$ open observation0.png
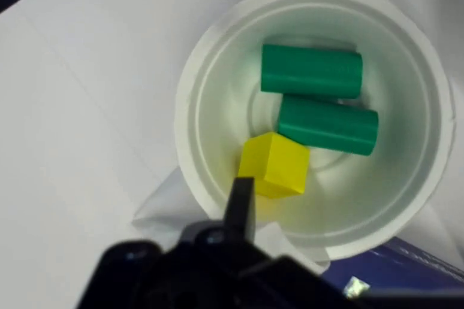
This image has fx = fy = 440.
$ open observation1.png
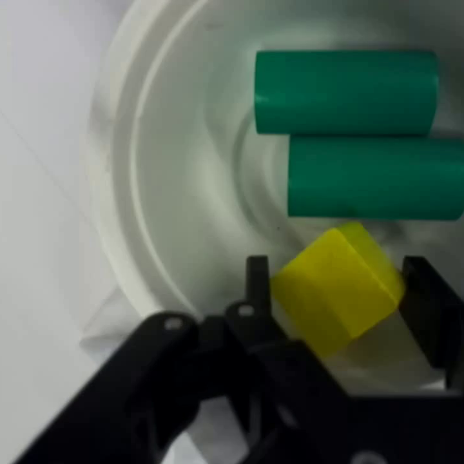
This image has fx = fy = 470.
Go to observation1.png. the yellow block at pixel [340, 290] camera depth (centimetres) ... 14.9
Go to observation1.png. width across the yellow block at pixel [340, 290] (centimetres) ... 4.0
